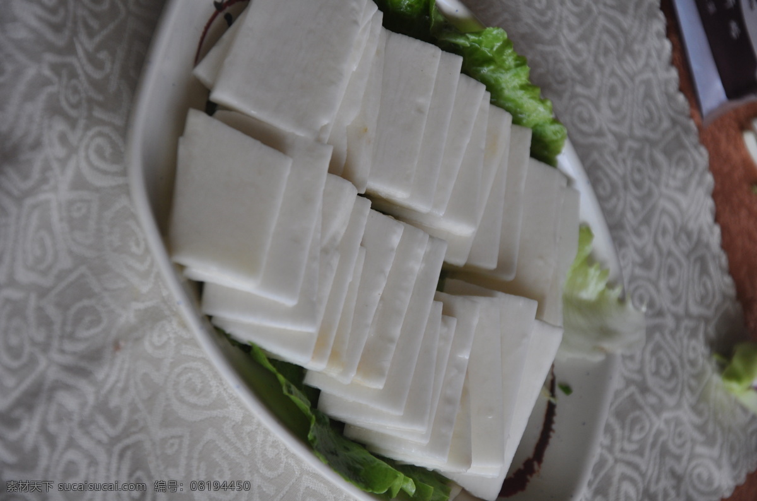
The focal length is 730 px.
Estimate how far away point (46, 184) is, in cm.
19.4
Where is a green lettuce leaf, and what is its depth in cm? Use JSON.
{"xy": [597, 310], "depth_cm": 28.1}
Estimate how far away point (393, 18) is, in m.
0.239
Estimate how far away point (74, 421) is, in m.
0.189
